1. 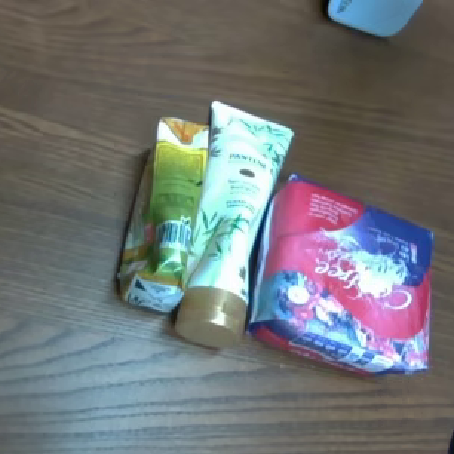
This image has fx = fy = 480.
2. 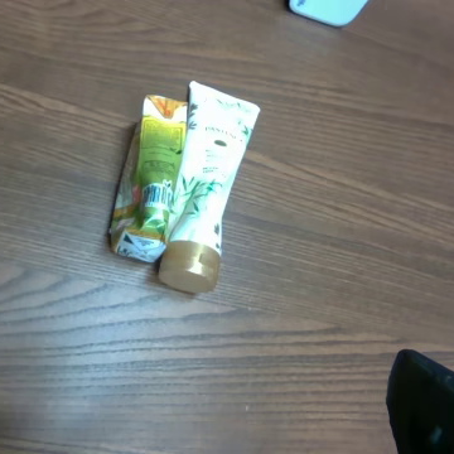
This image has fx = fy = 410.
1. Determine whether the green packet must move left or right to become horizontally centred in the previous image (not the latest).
right
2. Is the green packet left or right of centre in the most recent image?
left
